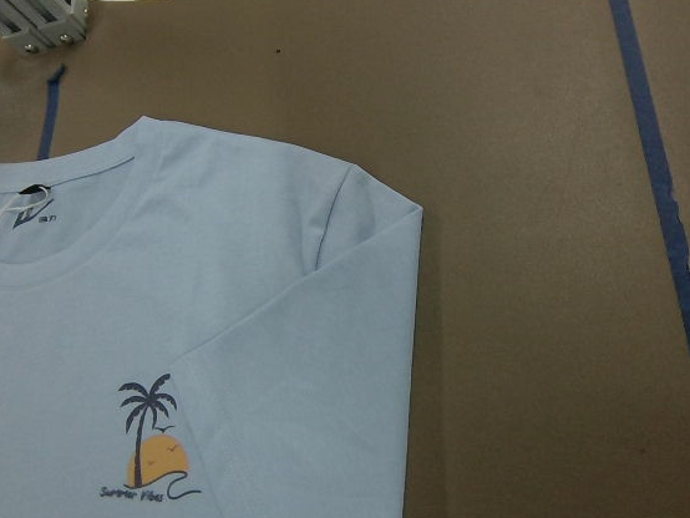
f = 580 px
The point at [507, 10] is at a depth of 36cm.
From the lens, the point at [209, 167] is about 38cm away.
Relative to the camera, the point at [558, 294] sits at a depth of 29cm.
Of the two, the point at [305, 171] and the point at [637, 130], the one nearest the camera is the point at [637, 130].
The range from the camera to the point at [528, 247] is 30cm.
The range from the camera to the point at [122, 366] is 35cm.
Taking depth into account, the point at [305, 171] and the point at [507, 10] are 16cm apart.
